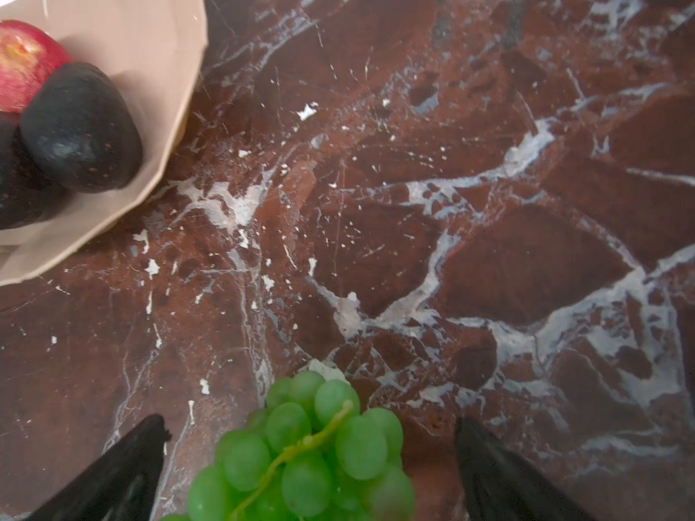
**Question:** Which way should a virtual pan shift the view, right or left, so that the pebbly black avocado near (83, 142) drifts toward the centre?
**Answer:** left

**Question:** Counting pixel rows from the top of the image, which of the red fruit near (16, 55) or the pebbly black avocado has the lower row index?
**Answer:** the red fruit

**Question:** Which border of the image, right or left, is nearer to the fruit bowl near (143, 40)?
**Answer:** left

